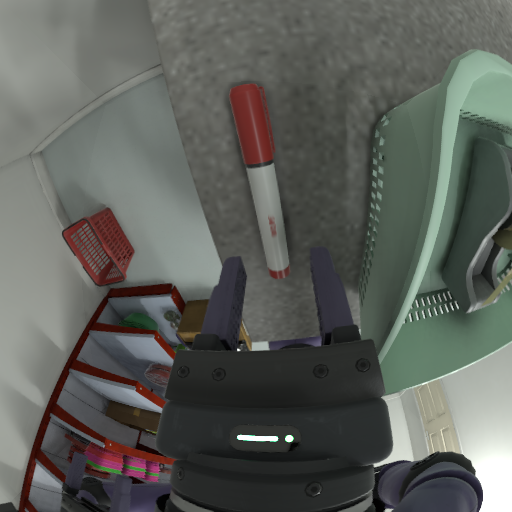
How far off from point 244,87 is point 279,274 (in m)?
0.13

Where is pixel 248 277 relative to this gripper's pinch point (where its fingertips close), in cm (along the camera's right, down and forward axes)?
(-1.9, 1.5, 6.3)

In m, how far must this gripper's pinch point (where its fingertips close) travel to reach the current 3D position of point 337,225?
0.06

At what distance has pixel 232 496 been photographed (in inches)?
1.02

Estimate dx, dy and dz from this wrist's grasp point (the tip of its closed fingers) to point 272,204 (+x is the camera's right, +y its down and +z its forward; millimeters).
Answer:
(-2, -36, 5)

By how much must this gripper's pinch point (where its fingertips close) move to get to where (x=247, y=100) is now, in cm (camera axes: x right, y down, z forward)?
(-1.7, -8.6, -3.2)

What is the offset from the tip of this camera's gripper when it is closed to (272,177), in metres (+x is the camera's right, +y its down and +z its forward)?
(-0.002, -0.051, -0.003)

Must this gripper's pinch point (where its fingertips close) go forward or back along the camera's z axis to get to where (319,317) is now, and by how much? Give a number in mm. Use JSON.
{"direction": "back", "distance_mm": 39}

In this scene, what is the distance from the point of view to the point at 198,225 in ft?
3.78

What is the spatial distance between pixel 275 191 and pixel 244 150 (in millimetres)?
32

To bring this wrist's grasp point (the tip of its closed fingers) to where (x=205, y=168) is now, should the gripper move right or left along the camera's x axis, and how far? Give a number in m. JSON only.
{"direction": "left", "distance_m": 0.046}

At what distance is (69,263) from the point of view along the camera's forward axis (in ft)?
3.70

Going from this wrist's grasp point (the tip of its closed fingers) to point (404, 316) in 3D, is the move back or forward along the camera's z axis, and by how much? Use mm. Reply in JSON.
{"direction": "back", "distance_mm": 53}

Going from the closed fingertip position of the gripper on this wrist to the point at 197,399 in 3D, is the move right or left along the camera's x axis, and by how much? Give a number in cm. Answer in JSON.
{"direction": "left", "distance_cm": 3.0}

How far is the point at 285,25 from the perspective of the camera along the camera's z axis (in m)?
0.08

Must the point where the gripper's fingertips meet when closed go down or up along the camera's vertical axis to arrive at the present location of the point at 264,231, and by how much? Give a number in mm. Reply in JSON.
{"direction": "up", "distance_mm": 20}

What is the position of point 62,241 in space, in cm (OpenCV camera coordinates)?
(-128.1, -9.6, 107.9)

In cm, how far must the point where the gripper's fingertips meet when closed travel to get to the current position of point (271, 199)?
3.9

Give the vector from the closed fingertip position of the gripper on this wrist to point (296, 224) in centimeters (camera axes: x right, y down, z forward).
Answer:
(1.8, -2.7, 3.1)
